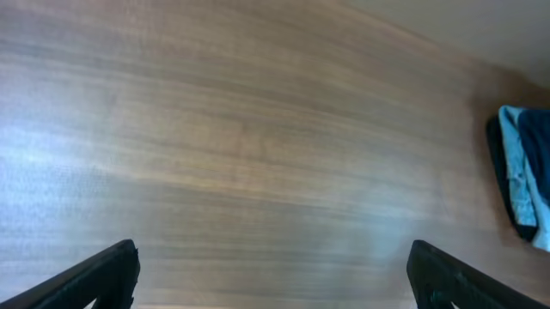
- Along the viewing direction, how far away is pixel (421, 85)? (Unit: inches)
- about 21.8 inches
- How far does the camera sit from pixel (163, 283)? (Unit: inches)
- about 12.4 inches
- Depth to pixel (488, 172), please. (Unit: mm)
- about 568 millimetres
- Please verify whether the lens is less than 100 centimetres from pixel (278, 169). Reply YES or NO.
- YES
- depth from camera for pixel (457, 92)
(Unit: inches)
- about 23.2 inches
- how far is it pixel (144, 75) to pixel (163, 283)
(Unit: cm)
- about 25.8 centimetres
